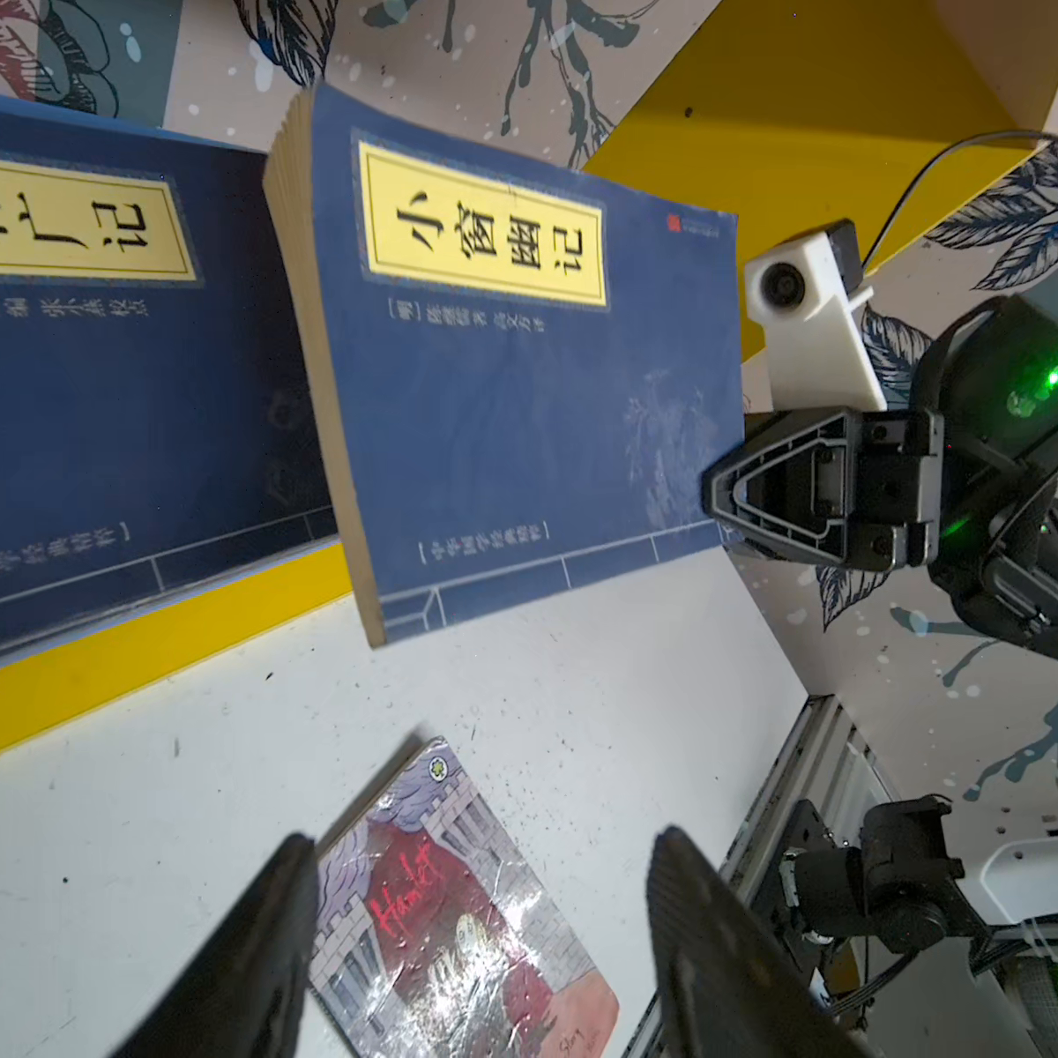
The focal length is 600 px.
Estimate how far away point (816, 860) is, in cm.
52.2
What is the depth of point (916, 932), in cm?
44.5
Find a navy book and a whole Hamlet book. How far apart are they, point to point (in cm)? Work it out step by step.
Navy book: pixel (517, 302), depth ≈ 18.1 cm
Whole Hamlet book: pixel (453, 967), depth ≈ 32.9 cm
Offset in the image plane ≈ 29.5 cm
Depth offset = 32.9 - 18.1 = 14.8 cm
Straight-line distance = √(offset in the image plane² + depth offset²) = √(29.5² + 14.8²) = 33.0 cm
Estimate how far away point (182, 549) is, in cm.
16.4
